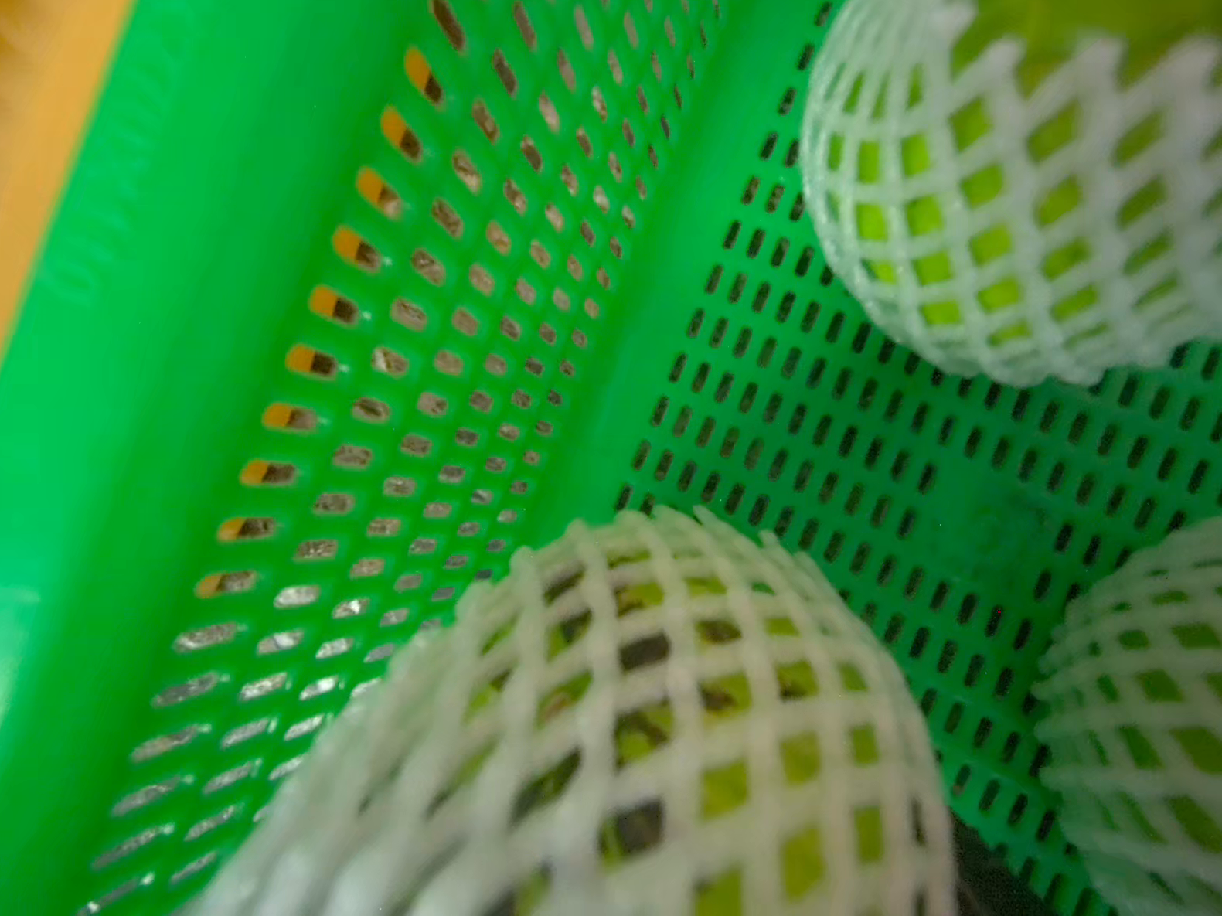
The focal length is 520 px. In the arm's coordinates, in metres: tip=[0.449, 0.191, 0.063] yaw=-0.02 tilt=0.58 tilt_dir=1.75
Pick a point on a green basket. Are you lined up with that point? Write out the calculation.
Green basket: pixel (438, 299)
Where the gripper would land: (646, 696)
Offset right in the image ~ -0.026 m
Offset up in the image ~ 0.071 m
Image right, in the arm's axes = (cos(yaw), sin(yaw)) = (cos(-0.02), sin(-0.02)) = (1.000, -0.020)
Image up, in the arm's axes = (-sin(yaw), cos(yaw)) = (0.020, 1.000)
Move = offset right * image right + offset up * image up = -0.026 * (1.000, -0.020) + 0.071 * (0.020, 1.000) = (-0.025, 0.072) m
New position = tip + move = (0.449, 0.191) + (-0.025, 0.072) = (0.424, 0.263) m
Distance to move = sqrt((-0.025)**2 + 0.072**2) = 0.076 m
Lined up (within 0.02 m)? 0.076 >= 0.02, so no
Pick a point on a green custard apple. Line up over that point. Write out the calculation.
Green custard apple: pixel (1087, 170)
Where the gripper would land: (646, 696)
Offset right in the image ~ 0.057 m
Offset up in the image ~ 0.079 m
Image right, in the arm's axes = (cos(yaw), sin(yaw)) = (cos(-0.02), sin(-0.02)) = (1.000, -0.020)
Image up, in the arm's axes = (-sin(yaw), cos(yaw)) = (0.020, 1.000)
Move = offset right * image right + offset up * image up = 0.057 * (1.000, -0.020) + 0.079 * (0.020, 1.000) = (0.059, 0.078) m
New position = tip + move = (0.449, 0.191) + (0.059, 0.078) = (0.508, 0.269) m
Distance to move = sqrt(0.059**2 + 0.078**2) = 0.098 m
Lined up before the move (within 0.02 m)? 0.098 >= 0.02, so no
